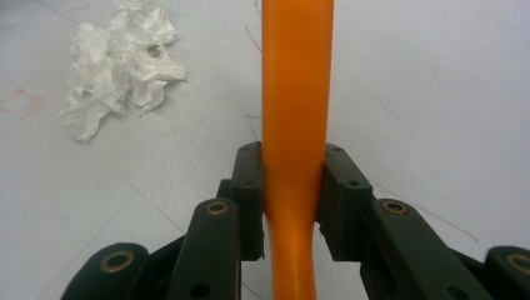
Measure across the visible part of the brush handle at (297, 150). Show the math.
True size ≈ 2.1 cm
Opposite edges: (261, 150), (324, 150)
Size in pixels = 324 − 261 = 63 px
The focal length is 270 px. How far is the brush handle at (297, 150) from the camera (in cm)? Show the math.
Distance from the camera = focal length × true size / size in pixels = 270 × 2.1 / 63 = 9.0 cm
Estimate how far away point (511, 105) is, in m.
0.18
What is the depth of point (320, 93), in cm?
8.5
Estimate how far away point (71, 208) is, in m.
0.19
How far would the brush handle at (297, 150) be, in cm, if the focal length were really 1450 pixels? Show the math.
Distance from the camera = focal length × true size / size in pixels = 1450 × 2.1 / 63 = 48.3 cm
